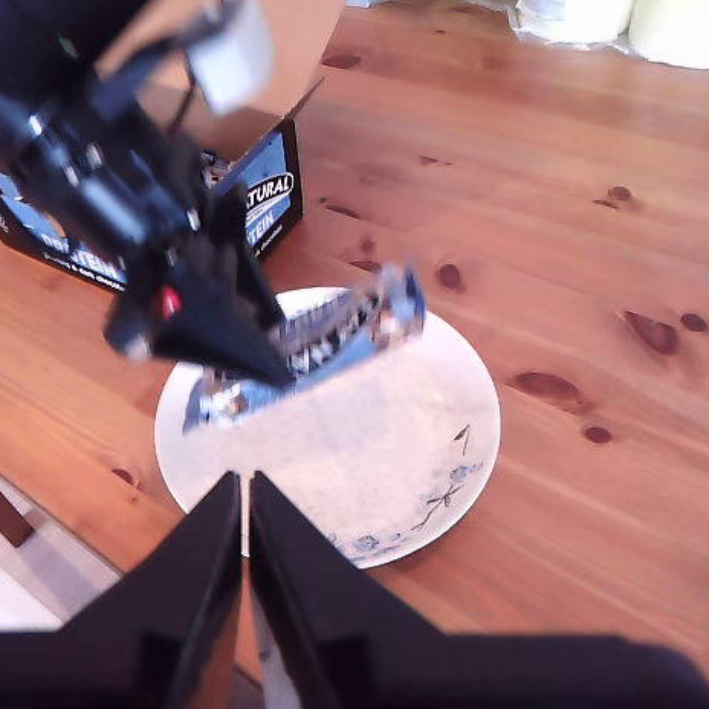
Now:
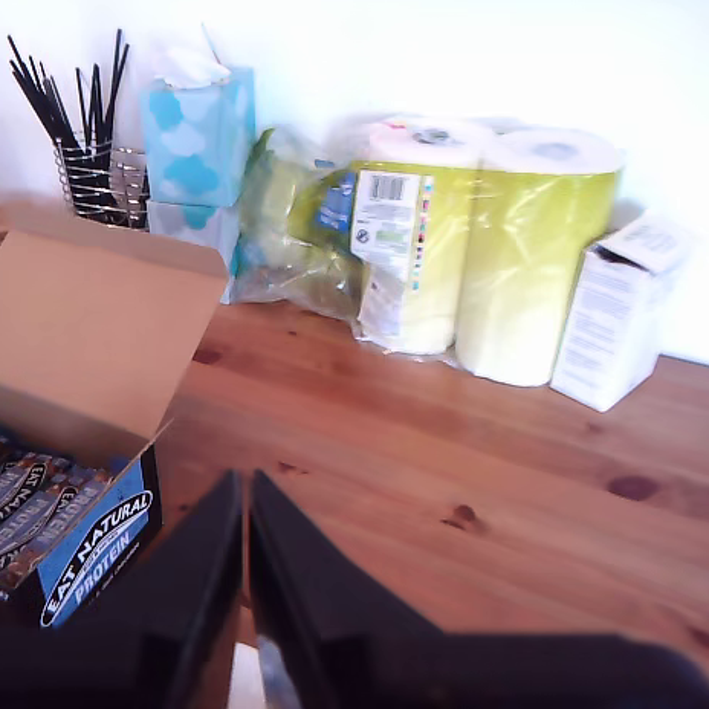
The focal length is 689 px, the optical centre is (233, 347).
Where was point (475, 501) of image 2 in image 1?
[633, 183]
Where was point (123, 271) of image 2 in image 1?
out of view
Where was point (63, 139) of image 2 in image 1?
out of view
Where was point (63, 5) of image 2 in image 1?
out of view
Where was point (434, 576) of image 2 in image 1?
[579, 249]
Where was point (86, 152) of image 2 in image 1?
out of view
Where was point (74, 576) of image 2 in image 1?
hidden
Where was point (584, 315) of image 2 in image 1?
out of view
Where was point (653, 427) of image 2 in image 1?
out of view
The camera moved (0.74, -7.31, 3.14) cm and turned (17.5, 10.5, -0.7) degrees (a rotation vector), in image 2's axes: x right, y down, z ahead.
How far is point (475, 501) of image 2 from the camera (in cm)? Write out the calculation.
Match in image 1: (633, 183)
Lens distortion: small
Without the rotation = (633, 183) rotated by (-17.5, -10.5, 0.7) degrees = (472, 405)
Parallax in y = 405 − 501 = -96 px
Pixels from centre = 405 − 347 = 58 px
Depth = (focal length × move down − pixels from centre × move ahead) / parallax = (689 × (-7.31) − 58 × 3.14) / (-96) = (-5036.59 − 182.12) / (-96) = -5218.71 / (-96) = 54.4 cm
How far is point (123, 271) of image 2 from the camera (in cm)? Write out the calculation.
Match in image 1: out of view, so can't triangulate
Depth by eye ≈ 57.6 cm
